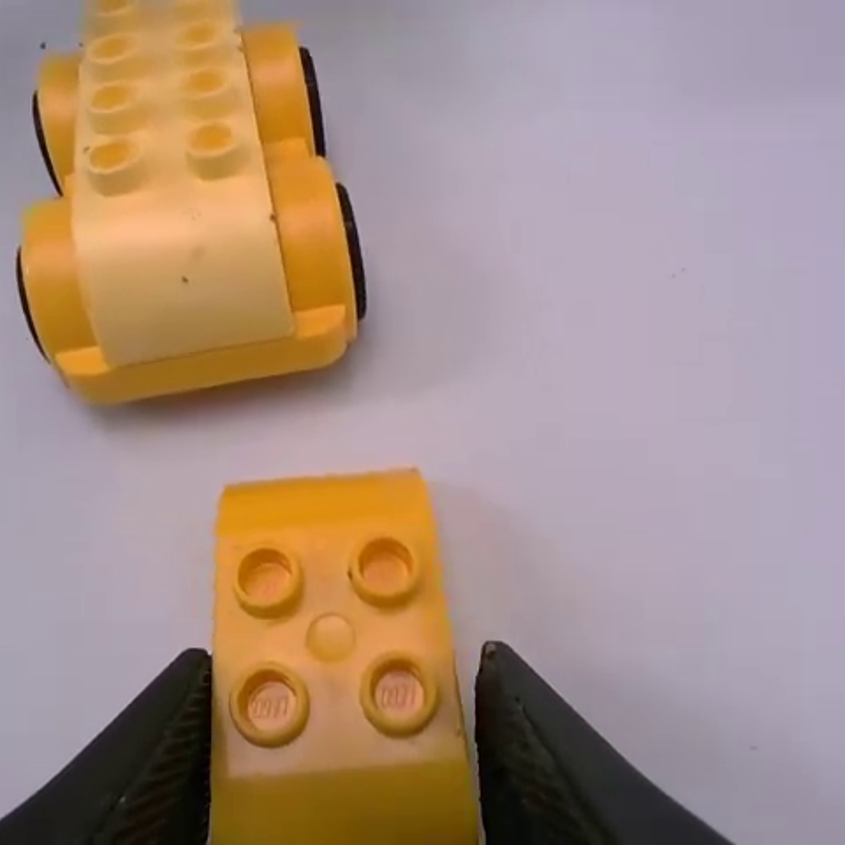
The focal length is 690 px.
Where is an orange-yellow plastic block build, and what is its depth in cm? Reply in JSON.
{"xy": [340, 747], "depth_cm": 8.2}
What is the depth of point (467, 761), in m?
0.081
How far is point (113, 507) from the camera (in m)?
0.125
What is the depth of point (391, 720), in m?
0.081
